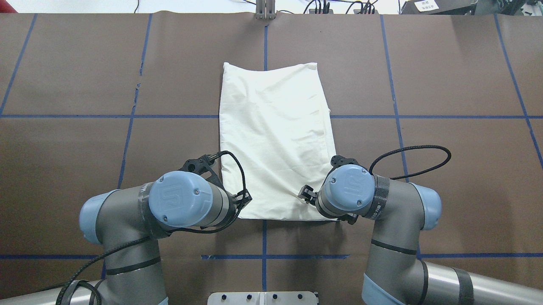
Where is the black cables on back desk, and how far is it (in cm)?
(319, 5), 113.8 cm
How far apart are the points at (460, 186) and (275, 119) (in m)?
0.55
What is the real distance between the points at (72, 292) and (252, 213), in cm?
39.6
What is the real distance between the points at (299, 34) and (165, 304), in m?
0.89
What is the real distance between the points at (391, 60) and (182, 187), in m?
0.85
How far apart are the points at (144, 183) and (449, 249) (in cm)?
83.3
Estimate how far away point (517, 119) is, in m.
0.90
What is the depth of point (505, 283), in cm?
48.2
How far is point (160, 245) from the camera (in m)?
0.76
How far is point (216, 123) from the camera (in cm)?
89.2
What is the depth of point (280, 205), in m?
0.77
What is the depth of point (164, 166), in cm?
83.6
